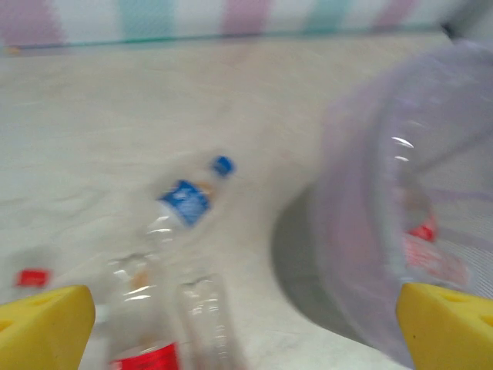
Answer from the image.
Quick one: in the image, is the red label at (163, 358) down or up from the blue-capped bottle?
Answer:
Down.
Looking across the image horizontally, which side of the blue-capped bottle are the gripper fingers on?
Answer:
Right.
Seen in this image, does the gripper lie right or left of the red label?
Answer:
Right.
